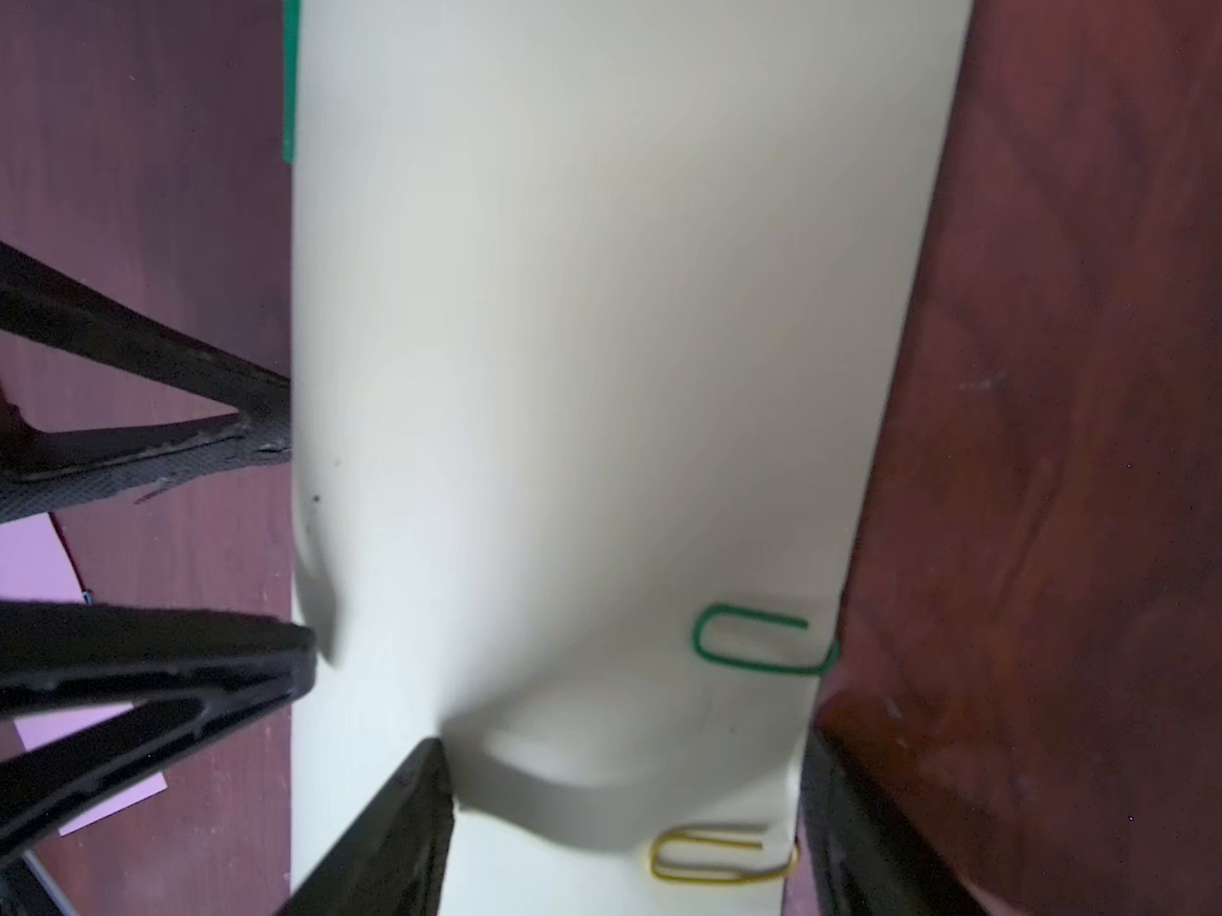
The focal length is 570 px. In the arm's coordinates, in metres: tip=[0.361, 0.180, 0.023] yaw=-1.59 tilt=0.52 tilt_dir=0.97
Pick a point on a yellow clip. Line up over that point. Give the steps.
Yellow clip: pixel (725, 855)
Where the gripper would land: (669, 717)
Offset right in the image ≈ 0.012 m
Offset up in the image ≈ -0.020 m
Image right, in the arm's axes = (cos(yaw), sin(yaw)) = (cos(-1.59), sin(-1.59)) = (-0.019, -1.000)
Image up, in the arm's axes = (-sin(yaw), cos(yaw)) = (1.000, -0.019)
Move = offset right × image right + offset up × image up = 0.012 × (-0.019, -1.000) + (-0.020) × (1.000, -0.019) = (-0.020, -0.012) m
New position = tip + move = (0.361, 0.180) + (-0.020, -0.012) = (0.341, 0.168) m
Length of the move = √((-0.020)² + (-0.012)²) = 0.023 m
Lined up before moving (within 0.02 m)? 0.023 ≥ 0.02, so no
